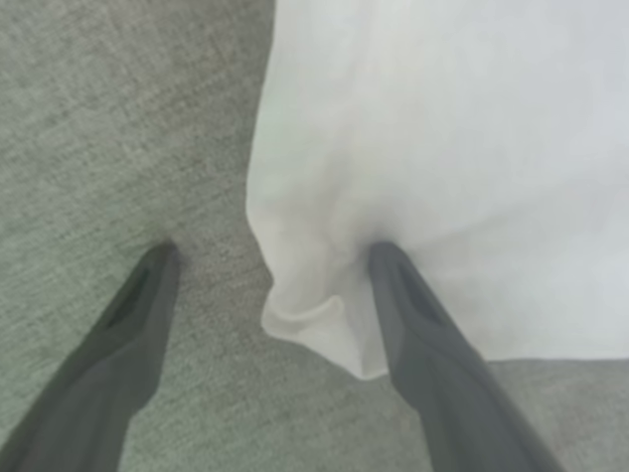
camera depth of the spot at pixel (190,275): 93 mm
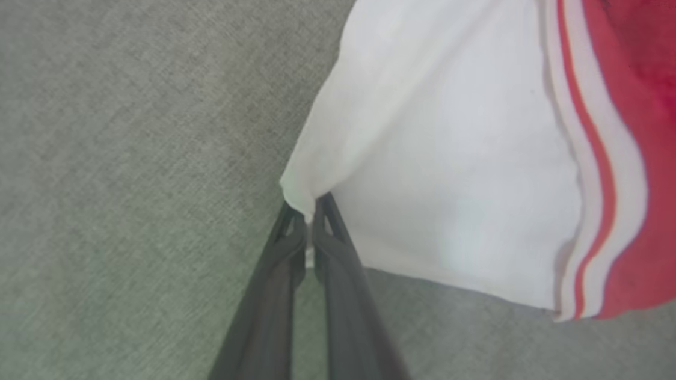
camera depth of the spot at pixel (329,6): 100 mm
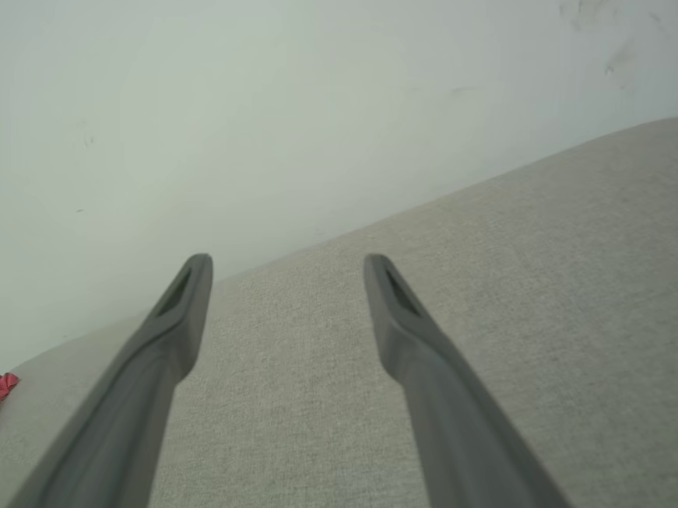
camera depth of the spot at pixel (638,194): 335 mm
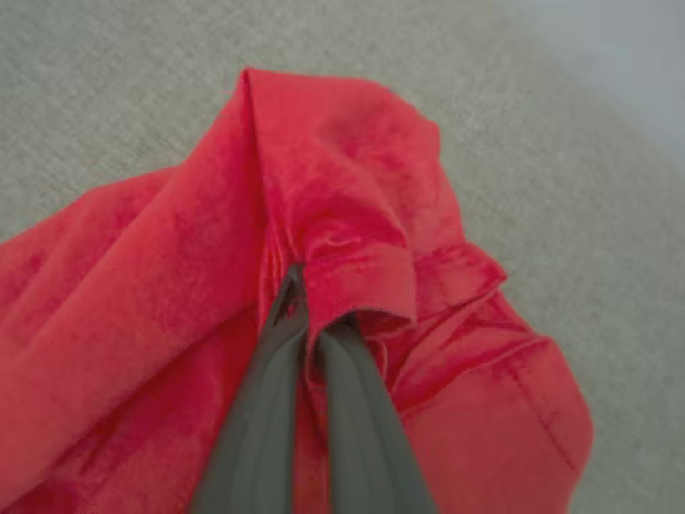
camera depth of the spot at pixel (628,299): 166 mm
